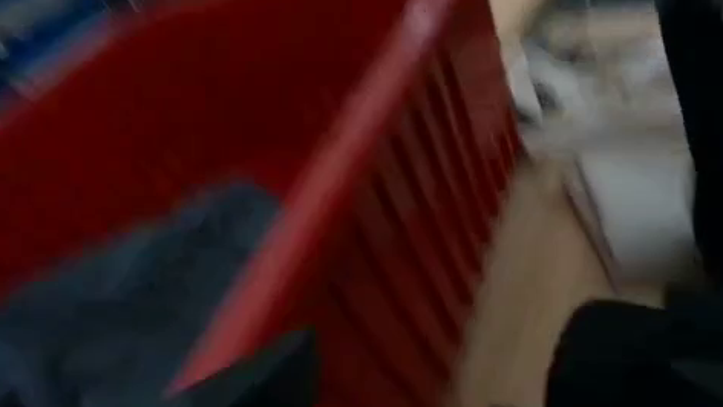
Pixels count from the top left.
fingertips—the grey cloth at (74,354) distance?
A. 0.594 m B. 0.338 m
B. 0.338 m
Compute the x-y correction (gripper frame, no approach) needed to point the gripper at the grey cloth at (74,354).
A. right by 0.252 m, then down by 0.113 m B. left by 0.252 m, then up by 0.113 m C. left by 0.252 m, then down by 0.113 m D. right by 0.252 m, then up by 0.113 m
C. left by 0.252 m, then down by 0.113 m
